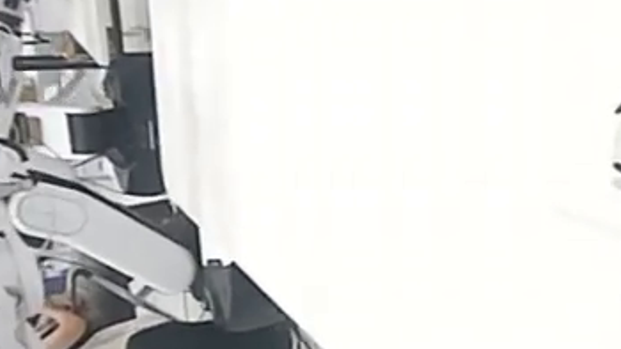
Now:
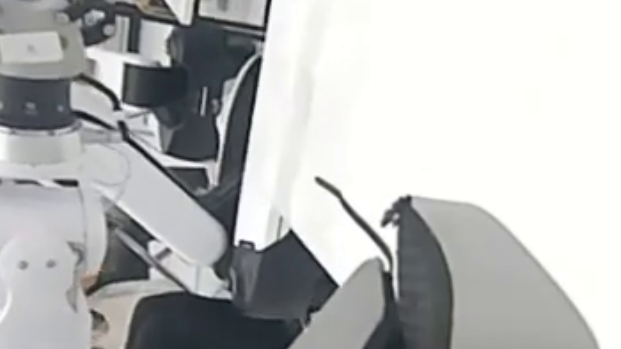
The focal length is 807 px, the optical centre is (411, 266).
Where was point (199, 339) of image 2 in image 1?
out of view
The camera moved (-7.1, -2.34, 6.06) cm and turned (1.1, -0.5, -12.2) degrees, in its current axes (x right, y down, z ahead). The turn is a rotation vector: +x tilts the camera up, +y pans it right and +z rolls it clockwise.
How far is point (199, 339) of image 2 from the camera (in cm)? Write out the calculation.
Match in image 1: out of view, so can't triangulate
Depth by eye ~ 249.8 cm
